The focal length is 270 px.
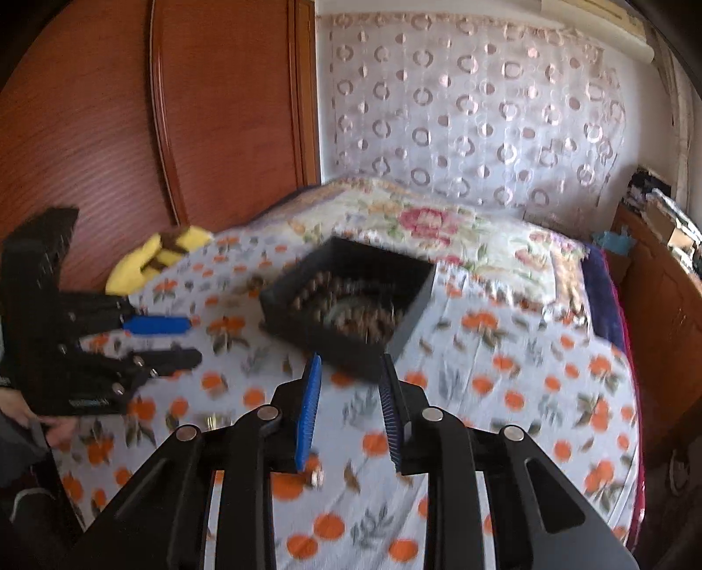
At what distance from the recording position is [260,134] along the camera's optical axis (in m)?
0.973

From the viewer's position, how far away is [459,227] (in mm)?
1029

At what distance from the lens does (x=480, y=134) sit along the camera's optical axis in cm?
147.6

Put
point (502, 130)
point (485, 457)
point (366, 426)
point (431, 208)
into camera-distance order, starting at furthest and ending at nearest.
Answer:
point (502, 130) → point (431, 208) → point (366, 426) → point (485, 457)

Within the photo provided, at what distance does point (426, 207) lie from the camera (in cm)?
118.5

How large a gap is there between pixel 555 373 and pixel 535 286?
26.29 inches

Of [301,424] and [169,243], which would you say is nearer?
[301,424]

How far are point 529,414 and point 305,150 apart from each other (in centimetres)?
143.0

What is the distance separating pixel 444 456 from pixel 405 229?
102.8cm

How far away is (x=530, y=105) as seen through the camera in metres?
1.147

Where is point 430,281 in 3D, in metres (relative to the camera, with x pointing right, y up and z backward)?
(0.077, 0.014, -0.251)

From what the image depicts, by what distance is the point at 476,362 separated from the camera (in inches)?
9.12

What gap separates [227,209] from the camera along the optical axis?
0.977 meters

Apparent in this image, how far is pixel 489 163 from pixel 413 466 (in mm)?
2054

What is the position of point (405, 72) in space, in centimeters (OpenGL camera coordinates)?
(40.2, 161.2, -142.2)

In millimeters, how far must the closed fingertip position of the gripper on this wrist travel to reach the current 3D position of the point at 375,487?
102

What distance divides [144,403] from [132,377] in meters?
0.121

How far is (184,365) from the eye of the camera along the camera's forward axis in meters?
0.161

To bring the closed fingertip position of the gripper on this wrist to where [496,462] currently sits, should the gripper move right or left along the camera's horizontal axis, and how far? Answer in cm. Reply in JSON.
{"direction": "right", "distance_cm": 4.1}

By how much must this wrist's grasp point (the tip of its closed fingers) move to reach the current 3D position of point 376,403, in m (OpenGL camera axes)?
(0.021, -0.051, -0.079)

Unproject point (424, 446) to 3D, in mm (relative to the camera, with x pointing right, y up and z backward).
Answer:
(21, -43, -67)

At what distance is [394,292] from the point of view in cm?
29.4

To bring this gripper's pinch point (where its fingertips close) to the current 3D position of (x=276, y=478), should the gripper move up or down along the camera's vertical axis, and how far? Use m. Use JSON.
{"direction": "down", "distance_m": 0.096}

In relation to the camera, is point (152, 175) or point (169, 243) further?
point (152, 175)

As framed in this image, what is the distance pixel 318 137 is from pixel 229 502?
2.495 m

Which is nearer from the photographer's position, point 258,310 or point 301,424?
point 301,424

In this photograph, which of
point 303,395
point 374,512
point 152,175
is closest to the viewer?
point 303,395
